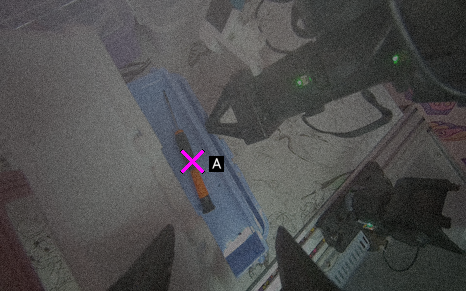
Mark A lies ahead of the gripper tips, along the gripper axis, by 161 mm.
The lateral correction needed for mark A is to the left.
